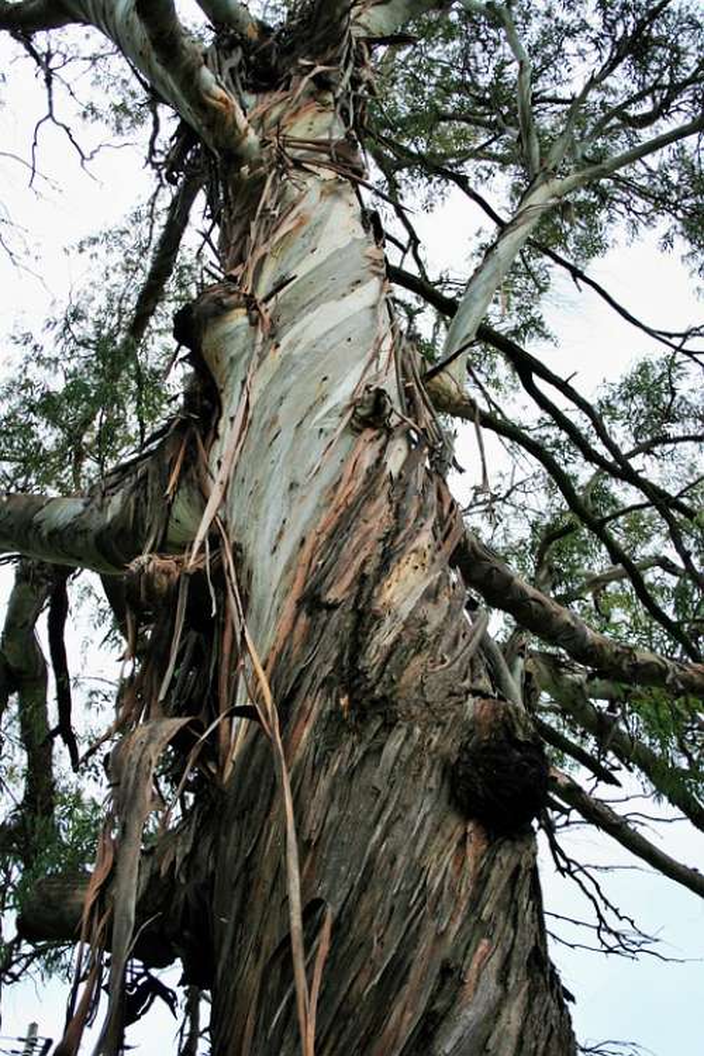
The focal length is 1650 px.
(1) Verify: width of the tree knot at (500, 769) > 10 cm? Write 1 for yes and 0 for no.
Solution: 1
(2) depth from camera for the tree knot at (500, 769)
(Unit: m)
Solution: 3.694 m
